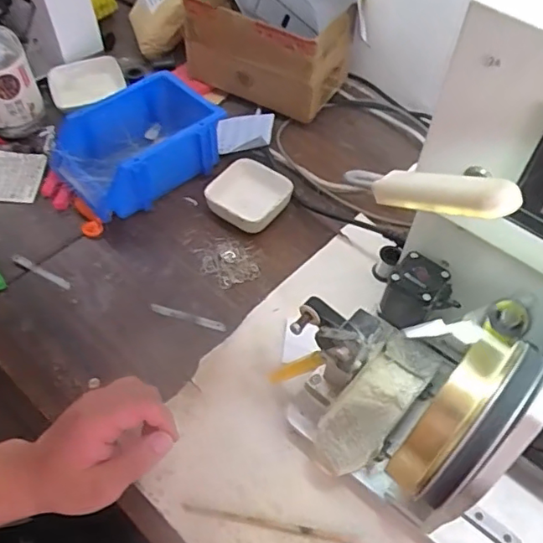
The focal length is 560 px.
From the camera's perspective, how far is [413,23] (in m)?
0.90

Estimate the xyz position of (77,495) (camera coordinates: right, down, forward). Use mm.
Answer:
(-147, 170, 424)

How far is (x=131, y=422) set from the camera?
430mm

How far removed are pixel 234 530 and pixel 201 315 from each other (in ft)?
0.71

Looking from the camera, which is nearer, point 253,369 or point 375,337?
point 375,337

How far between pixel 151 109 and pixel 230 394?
382 mm

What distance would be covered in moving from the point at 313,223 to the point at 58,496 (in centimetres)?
39.6

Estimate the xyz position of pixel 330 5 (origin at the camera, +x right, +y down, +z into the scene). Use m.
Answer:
(0.082, -0.367, 0.770)

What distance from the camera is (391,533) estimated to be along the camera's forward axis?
461mm

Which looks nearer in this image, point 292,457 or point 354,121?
point 292,457

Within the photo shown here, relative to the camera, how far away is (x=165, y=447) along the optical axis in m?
0.44

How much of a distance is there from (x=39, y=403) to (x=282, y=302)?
25.6cm

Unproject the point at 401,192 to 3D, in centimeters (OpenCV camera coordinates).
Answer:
(7.4, -4.5, 31.8)

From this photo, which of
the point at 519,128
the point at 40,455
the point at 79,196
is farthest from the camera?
the point at 79,196

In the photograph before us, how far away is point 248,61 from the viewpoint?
2.367 ft

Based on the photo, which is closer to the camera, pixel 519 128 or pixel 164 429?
pixel 519 128

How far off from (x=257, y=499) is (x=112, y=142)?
452 millimetres

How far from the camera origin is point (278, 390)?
532 millimetres

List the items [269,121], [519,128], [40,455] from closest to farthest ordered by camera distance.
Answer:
[519,128] < [40,455] < [269,121]

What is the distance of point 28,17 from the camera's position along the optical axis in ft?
2.57

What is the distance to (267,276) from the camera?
615 millimetres

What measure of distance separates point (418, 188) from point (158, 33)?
65.0 centimetres

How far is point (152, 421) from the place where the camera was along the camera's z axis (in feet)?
1.43
